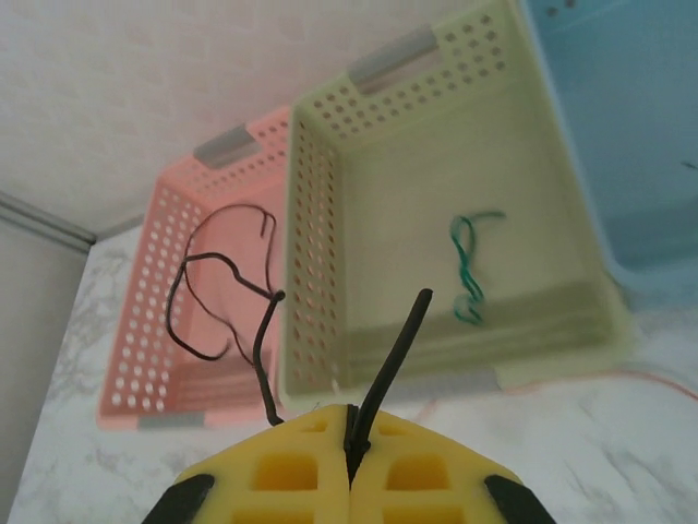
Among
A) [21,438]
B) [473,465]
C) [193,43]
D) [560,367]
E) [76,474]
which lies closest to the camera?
[473,465]

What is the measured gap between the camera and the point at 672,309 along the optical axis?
26.2 centimetres

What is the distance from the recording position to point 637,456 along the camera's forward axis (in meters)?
0.24

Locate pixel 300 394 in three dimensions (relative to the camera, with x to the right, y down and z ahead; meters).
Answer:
(-0.034, 0.090, 0.299)

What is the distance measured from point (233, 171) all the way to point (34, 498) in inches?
18.83

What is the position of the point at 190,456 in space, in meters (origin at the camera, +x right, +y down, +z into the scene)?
(-0.157, 0.190, 0.424)

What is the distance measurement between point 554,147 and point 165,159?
48.0 centimetres

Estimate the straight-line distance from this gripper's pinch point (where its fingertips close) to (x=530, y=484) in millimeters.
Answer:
230

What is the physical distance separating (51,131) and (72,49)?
0.15 m

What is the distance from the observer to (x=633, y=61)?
1.087 feet

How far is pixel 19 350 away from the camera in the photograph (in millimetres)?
649

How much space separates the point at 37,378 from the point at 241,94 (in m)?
0.55

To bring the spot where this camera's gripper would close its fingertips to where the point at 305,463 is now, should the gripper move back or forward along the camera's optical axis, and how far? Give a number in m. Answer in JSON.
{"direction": "back", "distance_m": 0.022}

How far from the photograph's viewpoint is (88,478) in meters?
0.49

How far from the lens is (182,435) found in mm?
441

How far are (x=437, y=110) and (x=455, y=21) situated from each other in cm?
8.4

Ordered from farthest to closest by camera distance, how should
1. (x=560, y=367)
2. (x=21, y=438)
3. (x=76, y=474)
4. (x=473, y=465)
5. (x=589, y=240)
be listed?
(x=21, y=438)
(x=76, y=474)
(x=589, y=240)
(x=560, y=367)
(x=473, y=465)

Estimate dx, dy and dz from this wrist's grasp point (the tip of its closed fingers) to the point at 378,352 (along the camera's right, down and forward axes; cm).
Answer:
(2.4, 3.5, 26.0)

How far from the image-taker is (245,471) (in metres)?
0.07

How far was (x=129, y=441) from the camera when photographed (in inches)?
18.92

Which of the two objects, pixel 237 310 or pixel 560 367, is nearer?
pixel 560 367

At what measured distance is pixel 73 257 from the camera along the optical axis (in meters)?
0.75

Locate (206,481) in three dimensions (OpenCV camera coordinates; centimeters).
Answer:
(-2.1, 3.2, 6.2)

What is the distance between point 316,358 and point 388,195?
6.74 inches

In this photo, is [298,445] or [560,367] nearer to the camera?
[298,445]

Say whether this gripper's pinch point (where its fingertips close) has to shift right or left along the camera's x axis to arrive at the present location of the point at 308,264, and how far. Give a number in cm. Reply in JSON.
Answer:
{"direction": "left", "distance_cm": 3.4}

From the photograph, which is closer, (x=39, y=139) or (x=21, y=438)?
(x=39, y=139)
